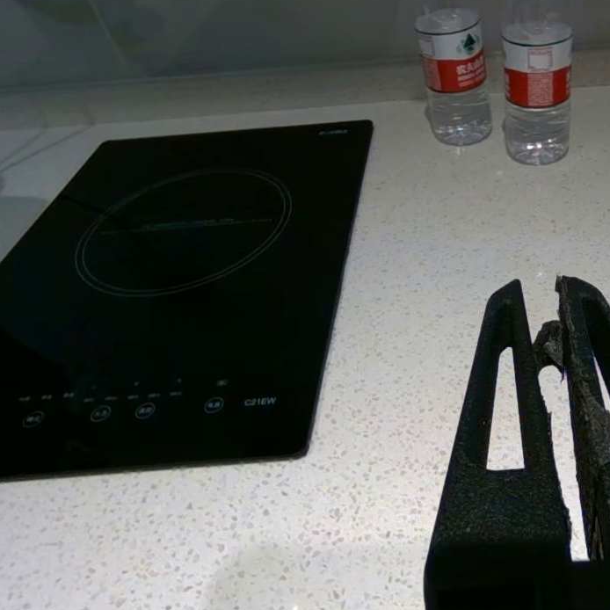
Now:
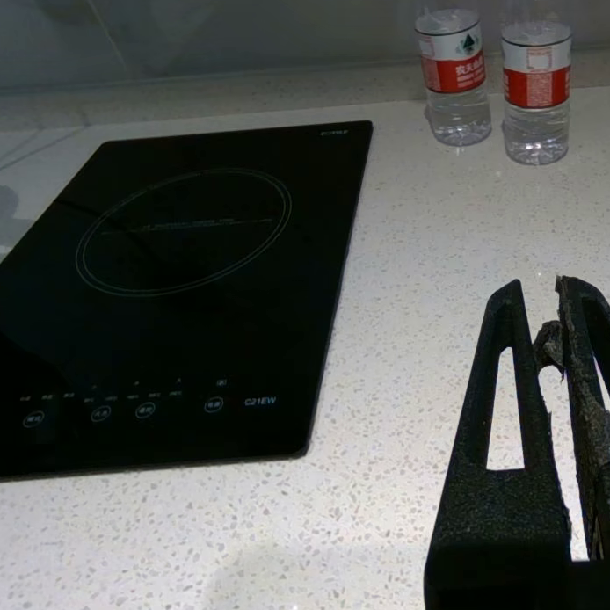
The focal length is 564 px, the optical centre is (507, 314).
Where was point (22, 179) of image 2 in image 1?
[25, 178]
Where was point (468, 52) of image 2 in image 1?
[469, 51]
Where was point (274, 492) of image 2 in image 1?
[274, 493]
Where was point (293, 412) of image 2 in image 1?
[292, 413]
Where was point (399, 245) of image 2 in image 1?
[399, 245]
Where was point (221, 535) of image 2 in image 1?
[220, 536]
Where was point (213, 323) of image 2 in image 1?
[213, 322]
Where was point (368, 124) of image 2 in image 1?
[368, 123]
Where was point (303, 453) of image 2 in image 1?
[303, 453]
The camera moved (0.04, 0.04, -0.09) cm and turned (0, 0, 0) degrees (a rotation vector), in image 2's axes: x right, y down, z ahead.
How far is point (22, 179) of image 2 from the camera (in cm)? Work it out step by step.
In image 1: (25, 178)
Lens distortion: too large to triangulate
Estimated depth ~ 57.6 cm
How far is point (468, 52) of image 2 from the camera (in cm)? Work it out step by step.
In image 1: (469, 51)
Lens distortion: small
With the camera's turn undone = (469, 51) rotated by (0, 0, 0) degrees = (469, 51)
Parallax in x = 469 - 468 = 1 px, too small to triangulate
Estimated depth ~ 52.7 cm
